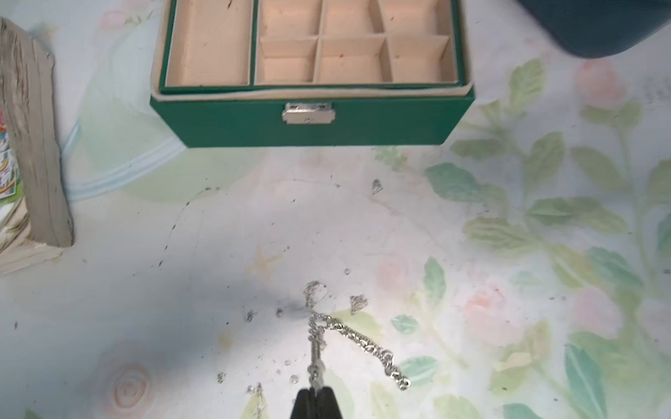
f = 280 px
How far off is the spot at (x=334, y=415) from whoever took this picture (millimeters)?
Approx. 74 mm.
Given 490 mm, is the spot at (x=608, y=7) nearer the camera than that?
Yes.
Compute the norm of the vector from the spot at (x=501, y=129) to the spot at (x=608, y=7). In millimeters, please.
Approx. 90 mm.
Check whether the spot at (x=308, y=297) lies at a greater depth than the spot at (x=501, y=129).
No.
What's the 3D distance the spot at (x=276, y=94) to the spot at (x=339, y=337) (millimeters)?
Approx. 174 mm.
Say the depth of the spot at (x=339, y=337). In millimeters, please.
Approx. 214 mm.
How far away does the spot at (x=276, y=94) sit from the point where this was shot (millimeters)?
Approx. 197 mm.
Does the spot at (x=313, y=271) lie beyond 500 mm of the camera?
No.
